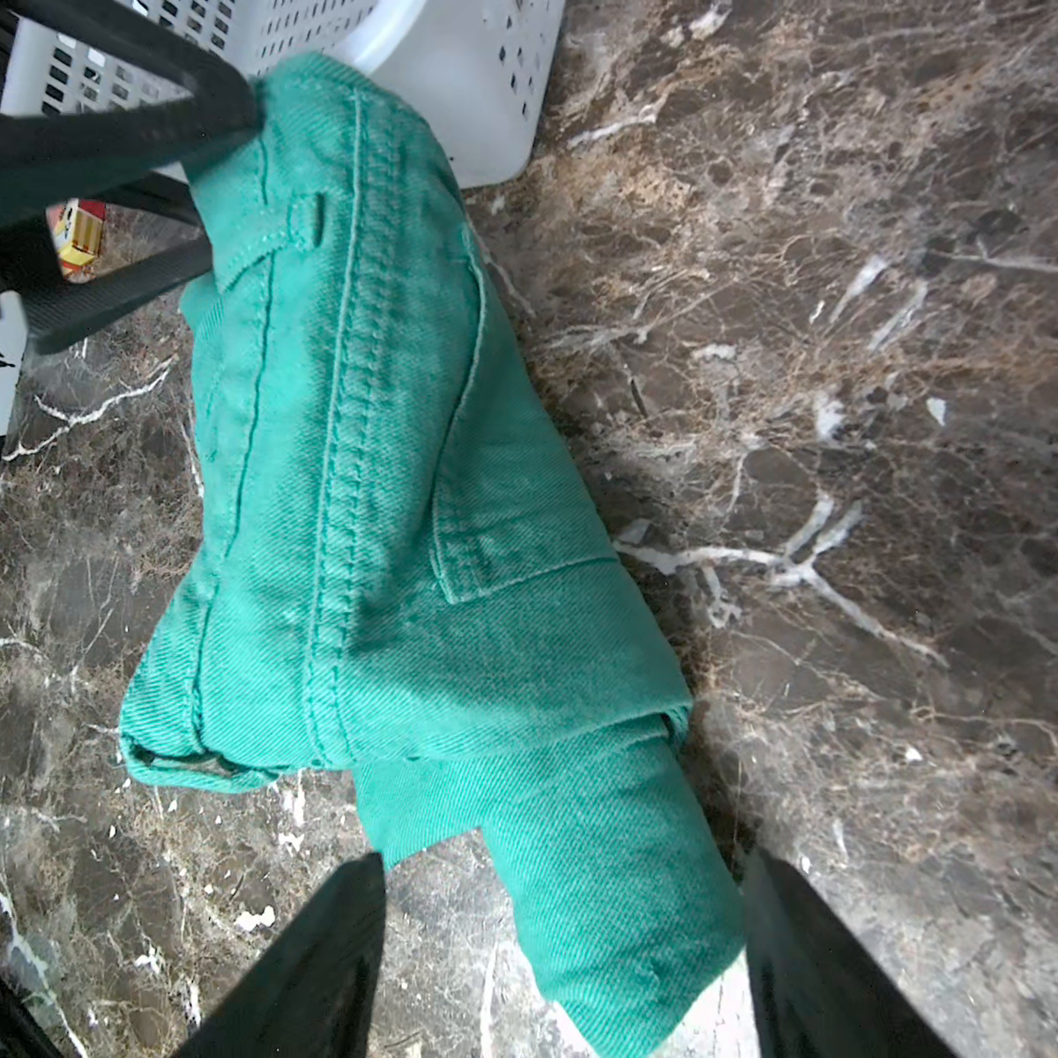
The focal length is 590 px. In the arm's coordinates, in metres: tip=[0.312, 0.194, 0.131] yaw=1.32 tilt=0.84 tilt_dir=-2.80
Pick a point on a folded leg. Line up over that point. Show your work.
Folded leg: at (617, 914)
Where the gripper would land: (748, 776)
Gap right in the image ≈ -0.023 m
Gap up in the image ≈ -0.028 m
Image right, in the arm's axes = (cos(yaw), sin(yaw)) = (cos(1.32), sin(1.32)) = (0.248, 0.969)
Image up, in the arm's axes = (-sin(yaw), cos(yaw)) = (-0.969, 0.248)
Move = gap right * image right + gap up * image up = -0.023 * (0.248, 0.969) + (-0.028) * (-0.969, 0.248) = (0.021, -0.029) m
Goal = tip + move = (0.312, 0.194) + (0.021, -0.029) = (0.333, 0.165) m
Length of the move = sqrt(0.021^2 + (-0.029)^2) = 0.036 m
Lined up to begin with (within 0.02 m)? 0.036 >= 0.02, so no
